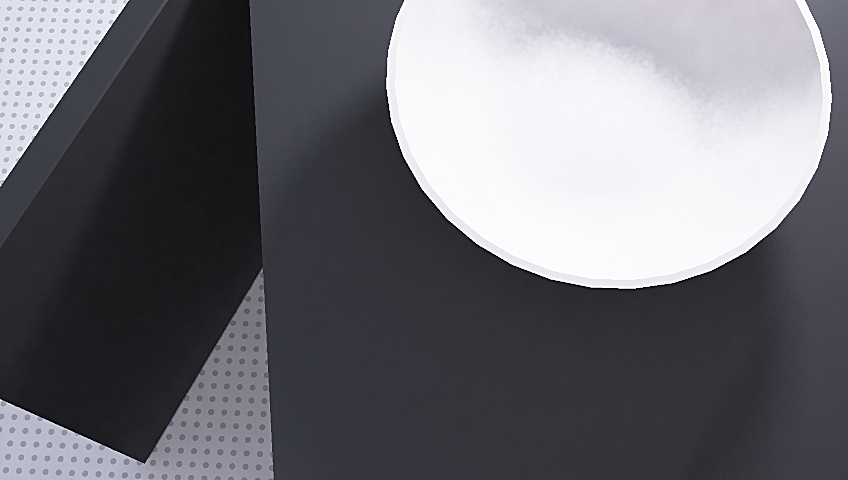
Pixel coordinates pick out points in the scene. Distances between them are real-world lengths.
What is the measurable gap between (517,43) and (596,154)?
0.179 ft

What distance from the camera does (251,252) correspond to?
2.286 ft

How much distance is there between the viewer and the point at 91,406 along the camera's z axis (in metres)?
0.564

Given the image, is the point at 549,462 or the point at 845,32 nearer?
the point at 549,462

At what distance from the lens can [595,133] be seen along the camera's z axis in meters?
0.412

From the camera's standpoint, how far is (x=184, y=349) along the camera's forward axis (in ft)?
2.172

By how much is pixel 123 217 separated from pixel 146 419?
0.204m

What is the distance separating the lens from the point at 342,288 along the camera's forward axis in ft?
1.308

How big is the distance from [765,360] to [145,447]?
424mm

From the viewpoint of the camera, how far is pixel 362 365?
0.390 meters

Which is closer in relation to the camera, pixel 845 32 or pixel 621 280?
pixel 621 280

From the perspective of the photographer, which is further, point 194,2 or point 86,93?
point 194,2

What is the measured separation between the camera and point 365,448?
0.381 meters

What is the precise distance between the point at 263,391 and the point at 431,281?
0.341 metres

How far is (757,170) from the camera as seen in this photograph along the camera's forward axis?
0.391 meters

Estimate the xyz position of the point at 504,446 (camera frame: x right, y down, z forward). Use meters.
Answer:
(0.028, 0.072, 0.380)

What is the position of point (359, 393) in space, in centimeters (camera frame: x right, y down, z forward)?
(-2.3, 5.4, 38.7)

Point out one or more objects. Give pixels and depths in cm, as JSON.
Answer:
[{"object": "bowl", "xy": [611, 128], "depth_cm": 41.3}]
